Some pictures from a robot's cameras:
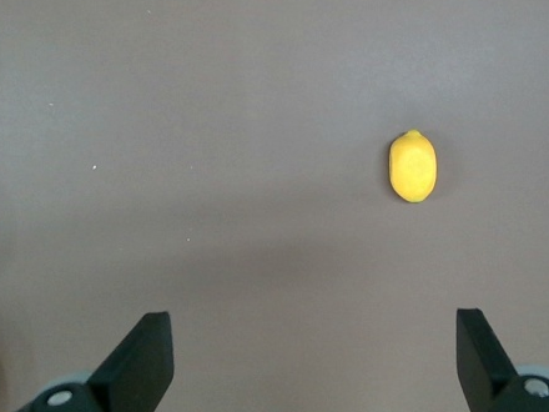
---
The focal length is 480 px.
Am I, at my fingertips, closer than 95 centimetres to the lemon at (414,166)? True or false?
True
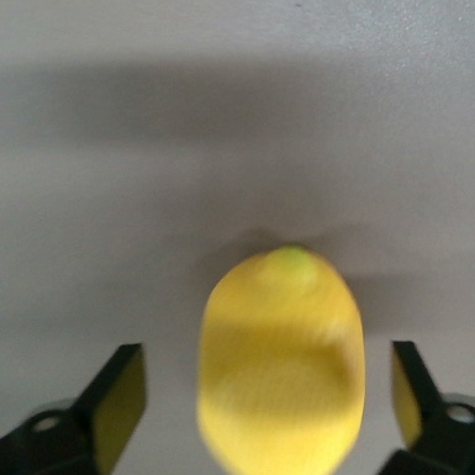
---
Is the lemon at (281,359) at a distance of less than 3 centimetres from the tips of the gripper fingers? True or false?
True
